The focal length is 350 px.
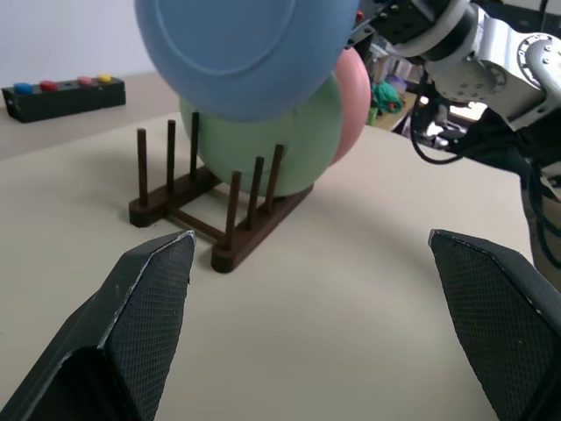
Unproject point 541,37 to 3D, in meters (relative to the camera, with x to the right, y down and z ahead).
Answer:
(0.211, -0.143, 0.277)

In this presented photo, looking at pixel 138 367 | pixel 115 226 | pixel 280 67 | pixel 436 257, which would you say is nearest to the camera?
pixel 138 367

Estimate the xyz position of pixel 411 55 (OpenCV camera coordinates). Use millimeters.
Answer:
(107, -129, 280)

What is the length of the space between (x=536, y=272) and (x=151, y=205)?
0.315 meters

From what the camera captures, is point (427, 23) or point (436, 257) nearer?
point (436, 257)

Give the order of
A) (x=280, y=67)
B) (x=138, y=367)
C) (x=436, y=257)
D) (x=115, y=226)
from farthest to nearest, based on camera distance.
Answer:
(x=115, y=226), (x=280, y=67), (x=436, y=257), (x=138, y=367)

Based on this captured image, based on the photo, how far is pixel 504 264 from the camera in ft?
0.235

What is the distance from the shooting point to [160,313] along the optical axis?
0.076 metres

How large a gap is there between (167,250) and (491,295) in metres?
0.073

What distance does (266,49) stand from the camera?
0.216 metres

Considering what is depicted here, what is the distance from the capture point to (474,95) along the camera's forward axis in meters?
0.287

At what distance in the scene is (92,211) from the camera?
33.0cm

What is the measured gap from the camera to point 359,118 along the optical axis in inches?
13.82

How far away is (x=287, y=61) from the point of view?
8.63 inches

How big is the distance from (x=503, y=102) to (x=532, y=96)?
0.064ft

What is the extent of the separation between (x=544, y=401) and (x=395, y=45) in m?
0.279

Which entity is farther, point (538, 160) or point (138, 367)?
point (538, 160)

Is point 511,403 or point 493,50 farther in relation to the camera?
point 493,50

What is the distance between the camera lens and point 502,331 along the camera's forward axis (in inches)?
2.72

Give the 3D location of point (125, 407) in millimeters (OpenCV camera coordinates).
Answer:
(-28, 35, 62)

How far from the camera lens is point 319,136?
1.086 ft
